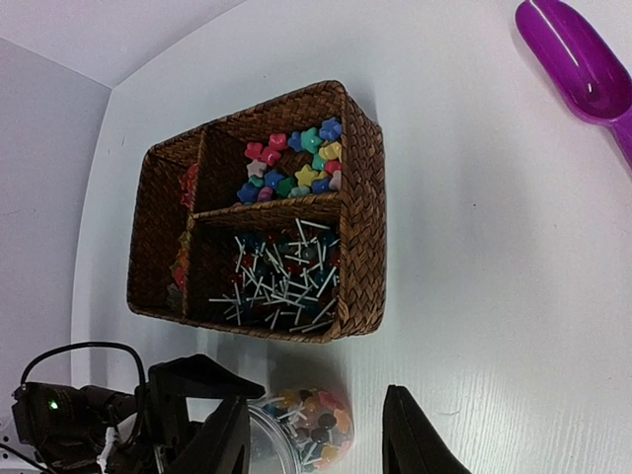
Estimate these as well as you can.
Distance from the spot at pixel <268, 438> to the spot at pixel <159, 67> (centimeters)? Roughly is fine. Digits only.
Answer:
65
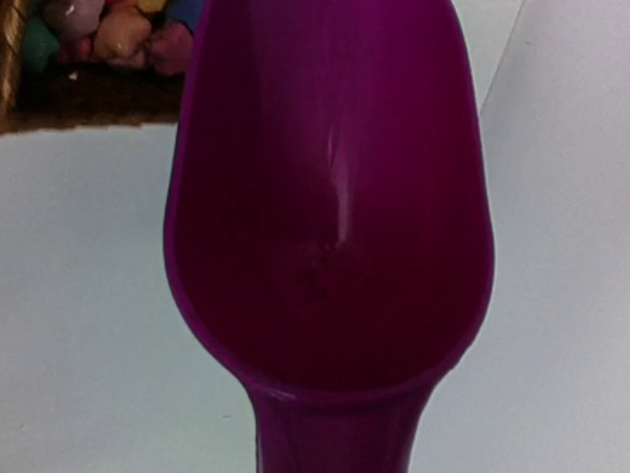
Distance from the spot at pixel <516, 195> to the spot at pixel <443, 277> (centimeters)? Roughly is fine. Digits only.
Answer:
38
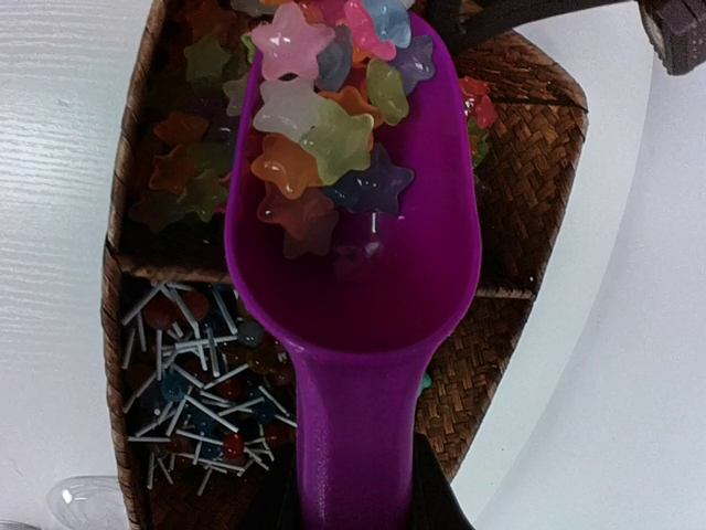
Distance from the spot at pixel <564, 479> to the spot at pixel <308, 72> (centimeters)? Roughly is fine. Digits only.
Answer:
56
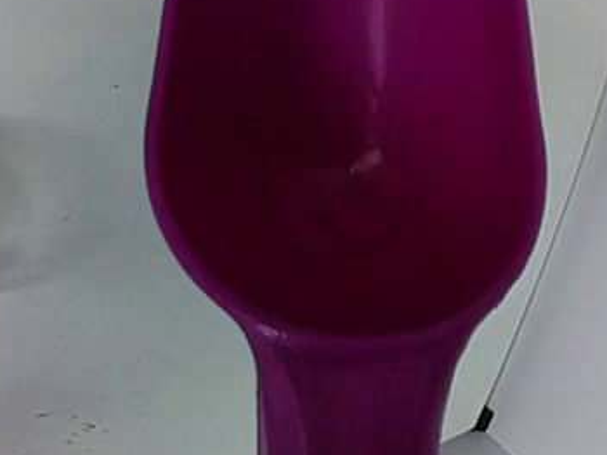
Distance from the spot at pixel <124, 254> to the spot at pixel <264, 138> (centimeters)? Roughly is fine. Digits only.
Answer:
20
